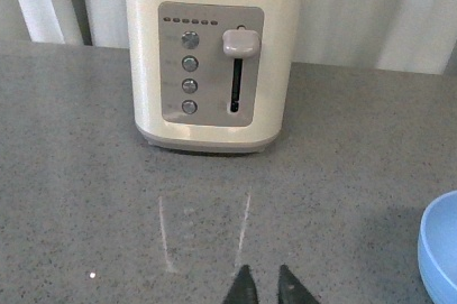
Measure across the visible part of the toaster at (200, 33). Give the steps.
True size ≈ 14.6 cm
Endpoints: (129, 33), (294, 33)
Apparent size = 294 - 129 = 165 px
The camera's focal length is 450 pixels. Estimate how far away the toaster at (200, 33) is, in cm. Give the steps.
Distance from the camera = focal length * true size / apparent size = 450 * 14.6 / 165 = 39.8 cm
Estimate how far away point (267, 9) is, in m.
0.374
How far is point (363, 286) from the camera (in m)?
0.350
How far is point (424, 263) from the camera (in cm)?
30.7
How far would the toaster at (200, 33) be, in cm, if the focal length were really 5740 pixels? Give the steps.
Distance from the camera = focal length * true size / apparent size = 5740 * 14.6 / 165 = 507.9 cm
